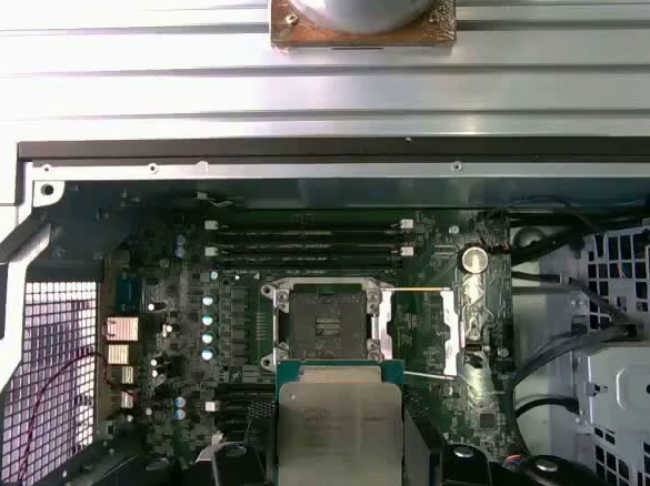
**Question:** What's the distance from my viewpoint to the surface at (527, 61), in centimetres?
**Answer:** 37.7 centimetres

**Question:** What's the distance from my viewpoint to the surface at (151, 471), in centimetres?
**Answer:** 10.1 centimetres

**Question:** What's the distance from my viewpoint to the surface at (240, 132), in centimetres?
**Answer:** 37.3 centimetres

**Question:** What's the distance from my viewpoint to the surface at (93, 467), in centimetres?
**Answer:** 28.4 centimetres

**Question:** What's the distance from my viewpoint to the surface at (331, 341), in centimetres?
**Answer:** 33.7 centimetres

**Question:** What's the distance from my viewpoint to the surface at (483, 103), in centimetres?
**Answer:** 37.5 centimetres

